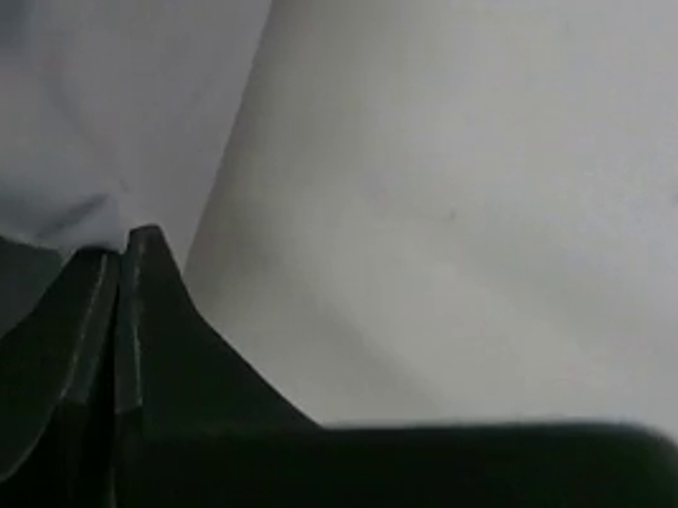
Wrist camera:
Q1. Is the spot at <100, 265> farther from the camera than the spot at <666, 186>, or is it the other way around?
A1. spot at <666, 186>

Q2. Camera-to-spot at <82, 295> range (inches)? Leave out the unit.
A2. 4.4

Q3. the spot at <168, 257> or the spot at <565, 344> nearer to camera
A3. spot at <168, 257>

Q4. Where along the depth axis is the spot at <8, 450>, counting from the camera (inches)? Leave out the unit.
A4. 2.8

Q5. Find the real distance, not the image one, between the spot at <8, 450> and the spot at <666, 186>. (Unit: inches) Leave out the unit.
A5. 7.4

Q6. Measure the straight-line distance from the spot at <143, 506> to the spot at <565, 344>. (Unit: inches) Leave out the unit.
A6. 8.3

